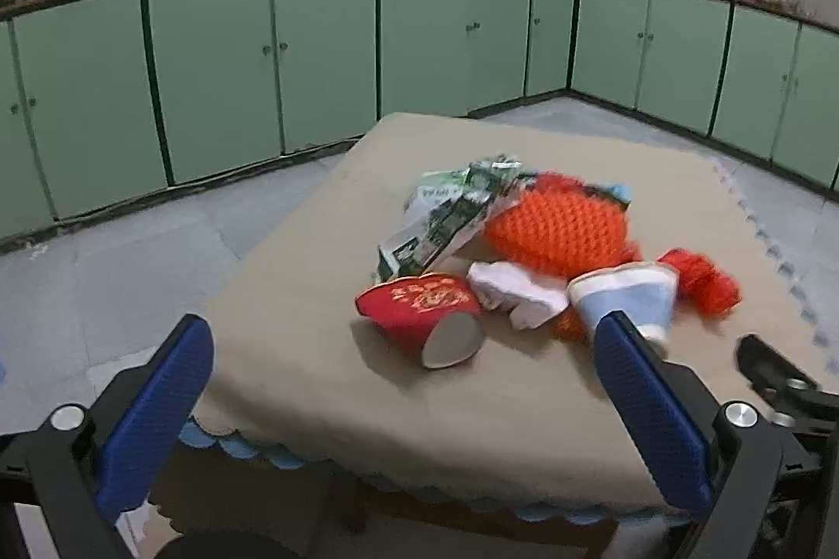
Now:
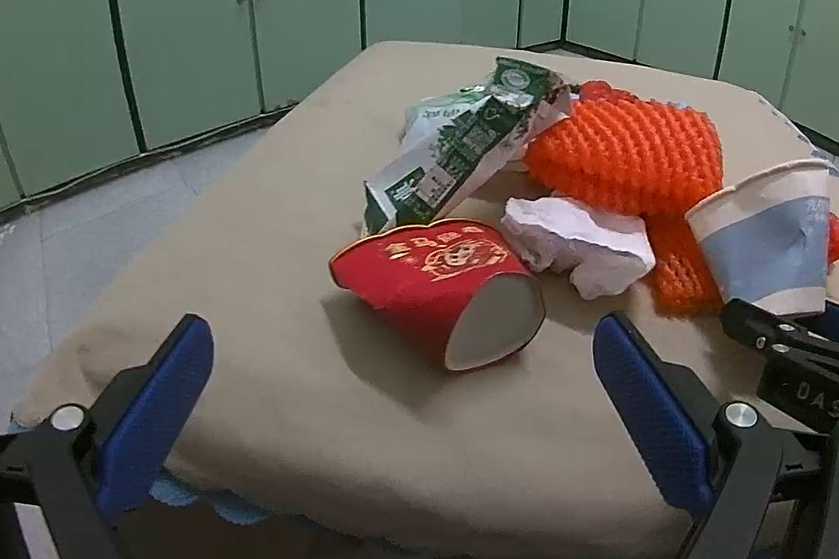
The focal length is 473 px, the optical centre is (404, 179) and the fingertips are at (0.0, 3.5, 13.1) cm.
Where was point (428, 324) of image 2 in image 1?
[412, 339]
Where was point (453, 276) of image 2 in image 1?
[430, 310]
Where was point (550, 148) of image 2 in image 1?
[498, 229]
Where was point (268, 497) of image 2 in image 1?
[307, 447]
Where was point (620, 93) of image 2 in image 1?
[569, 180]
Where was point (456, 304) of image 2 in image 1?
[428, 327]
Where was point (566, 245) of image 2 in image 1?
[505, 295]
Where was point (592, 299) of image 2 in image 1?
[519, 330]
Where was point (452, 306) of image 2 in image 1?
[426, 329]
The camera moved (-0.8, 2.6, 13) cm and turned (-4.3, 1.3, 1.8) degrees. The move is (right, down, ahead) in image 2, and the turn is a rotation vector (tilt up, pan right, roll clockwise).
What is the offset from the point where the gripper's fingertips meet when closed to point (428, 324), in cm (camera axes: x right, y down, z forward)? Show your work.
Match in image 1: (412, 339)
Lens distortion: too large to triangulate
Depth by eye ≈ 17.1 cm
Right of the camera ≈ 0.9 cm
Down from the camera ≈ 5.4 cm
From the fingertips = (right, down, depth) − fingertips = (0.9, 5.4, 17.1) − (0.0, 3.5, 13.1) = (0.9, 1.9, 4.0) cm
Between the fingers? no
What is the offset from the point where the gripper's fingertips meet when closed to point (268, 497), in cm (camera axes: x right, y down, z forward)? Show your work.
Match in image 1: (307, 447)
Lens distortion: too large to triangulate
Depth by eye ≈ 16.6 cm
Right of the camera ≈ -6.0 cm
Down from the camera ≈ 13.9 cm
From the fingertips = (right, down, depth) − fingertips = (-6.0, 13.9, 16.6) − (0.0, 3.5, 13.1) = (-6.0, 10.4, 3.5) cm
Between the fingers? no
